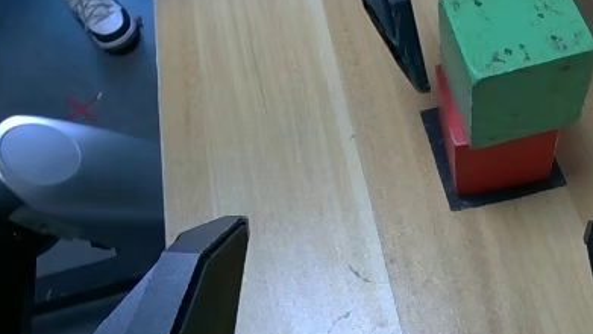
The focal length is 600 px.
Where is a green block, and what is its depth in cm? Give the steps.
Position in the image: (519, 52)
Edge pixels: (446, 72), (590, 36)
Size in the image = √((590 − 446)² + (72 − 36)²) = 148 px
True size ≈ 4.9 cm
Distance = focal length × true size / size in the image = 600 × 4.9 / 148 = 19.9 cm
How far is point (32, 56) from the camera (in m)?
1.582
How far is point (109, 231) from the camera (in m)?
0.479
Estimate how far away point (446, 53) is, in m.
0.209
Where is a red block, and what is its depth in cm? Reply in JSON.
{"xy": [522, 161], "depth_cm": 23.2}
